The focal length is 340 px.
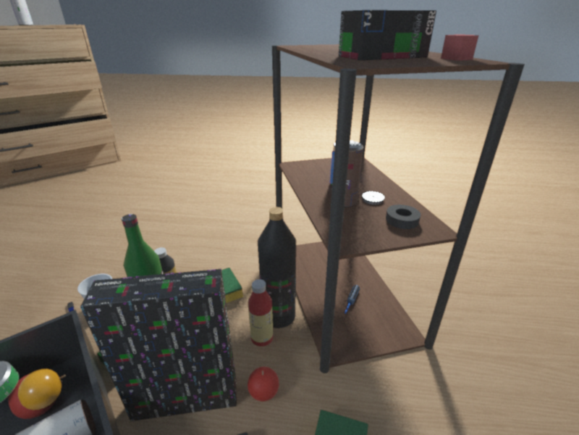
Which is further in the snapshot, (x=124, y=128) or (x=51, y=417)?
(x=124, y=128)

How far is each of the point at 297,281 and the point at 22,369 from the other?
25.69 inches

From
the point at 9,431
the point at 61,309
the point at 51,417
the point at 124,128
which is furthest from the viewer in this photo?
the point at 124,128

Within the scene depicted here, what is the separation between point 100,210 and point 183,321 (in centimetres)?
102.9

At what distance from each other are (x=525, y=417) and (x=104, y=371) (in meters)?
0.865

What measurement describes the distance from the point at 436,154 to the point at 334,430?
1668 mm

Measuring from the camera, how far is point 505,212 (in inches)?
52.30

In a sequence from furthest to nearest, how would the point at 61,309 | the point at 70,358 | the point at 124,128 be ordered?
the point at 124,128 > the point at 61,309 > the point at 70,358

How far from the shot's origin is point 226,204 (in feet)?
4.579

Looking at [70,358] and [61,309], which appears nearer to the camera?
[70,358]

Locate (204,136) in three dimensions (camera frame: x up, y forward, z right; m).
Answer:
(0.527, 2.194, -0.555)

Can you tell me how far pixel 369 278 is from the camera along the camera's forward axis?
38.67 inches

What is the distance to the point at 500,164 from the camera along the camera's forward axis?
177.0 centimetres

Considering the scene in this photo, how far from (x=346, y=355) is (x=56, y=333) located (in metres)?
0.629

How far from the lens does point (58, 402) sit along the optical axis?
67.2cm

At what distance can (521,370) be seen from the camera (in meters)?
0.735

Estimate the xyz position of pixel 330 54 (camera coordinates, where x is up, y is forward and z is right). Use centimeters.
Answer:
(30.0, 61.7, 7.5)

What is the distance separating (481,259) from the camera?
42.26 inches

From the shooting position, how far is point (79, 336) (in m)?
0.669

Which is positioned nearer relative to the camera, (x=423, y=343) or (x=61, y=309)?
(x=423, y=343)

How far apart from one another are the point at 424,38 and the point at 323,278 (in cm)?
65.3

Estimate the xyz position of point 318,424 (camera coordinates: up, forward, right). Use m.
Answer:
(-0.372, 0.604, 0.051)

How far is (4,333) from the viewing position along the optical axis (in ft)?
2.705
